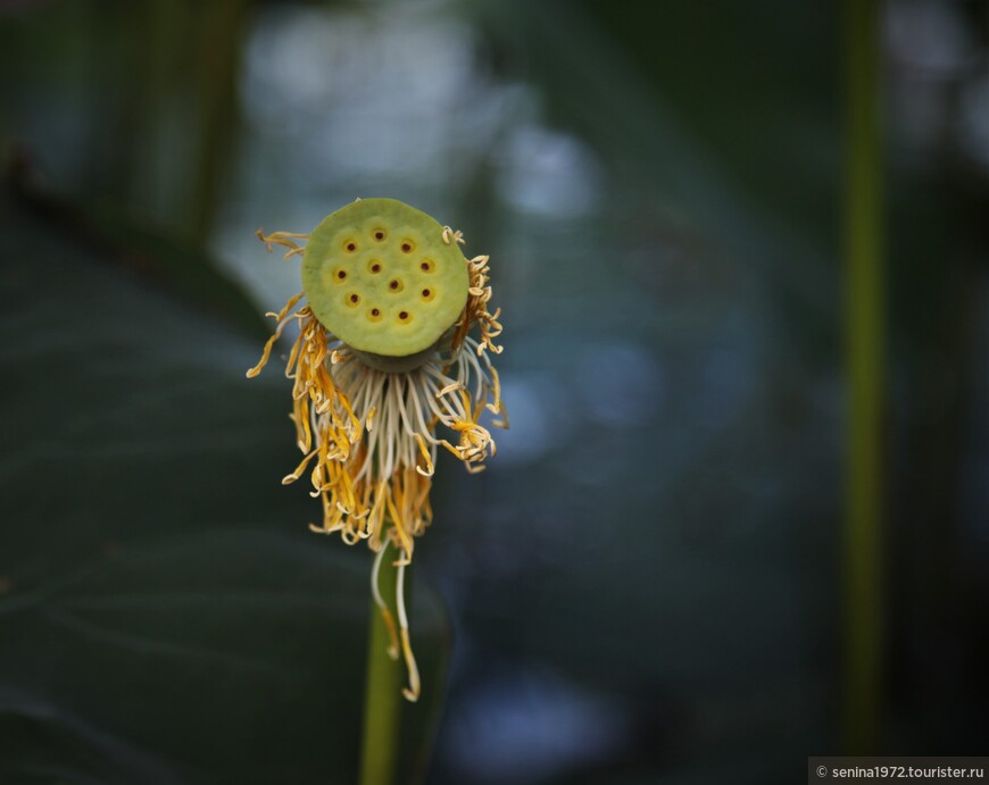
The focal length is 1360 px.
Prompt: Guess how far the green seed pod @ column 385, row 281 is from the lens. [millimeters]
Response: 284 mm or so.

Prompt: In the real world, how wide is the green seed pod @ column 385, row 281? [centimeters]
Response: Probably around 3.5 cm.

